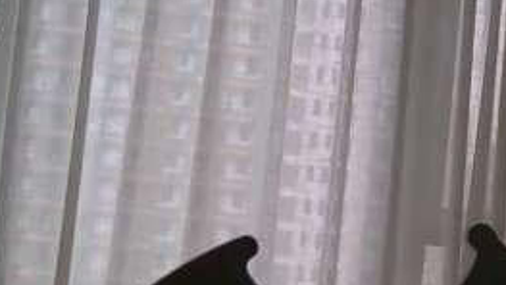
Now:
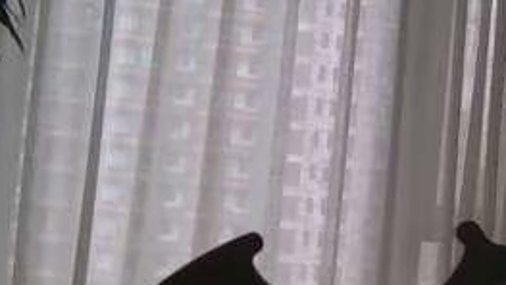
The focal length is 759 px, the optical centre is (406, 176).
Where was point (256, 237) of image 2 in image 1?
[251, 241]
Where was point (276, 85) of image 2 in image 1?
[273, 84]
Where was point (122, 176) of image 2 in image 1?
[113, 176]
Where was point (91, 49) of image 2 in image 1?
[75, 39]
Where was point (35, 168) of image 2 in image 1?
[14, 166]
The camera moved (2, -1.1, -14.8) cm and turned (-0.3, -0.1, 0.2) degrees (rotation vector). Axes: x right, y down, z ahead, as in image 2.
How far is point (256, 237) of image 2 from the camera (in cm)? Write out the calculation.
In image 1: (251, 241)
Lens distortion: small
Corrected for the turn = (251, 241) rotated by (0.3, 0.1, -0.2) degrees = (253, 238)
Shift in x = 253 - 256 = -3 px, too small to triangulate
Depth by eye ≈ 183.4 cm
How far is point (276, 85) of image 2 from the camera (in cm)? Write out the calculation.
In image 1: (273, 84)
Lens distortion: small
Corrected for the turn = (273, 84) rotated by (0.3, 0.1, -0.2) degrees = (274, 80)
Shift in y = 80 - 85 = -5 px, too small to triangulate
Depth by eye ≈ 239.7 cm
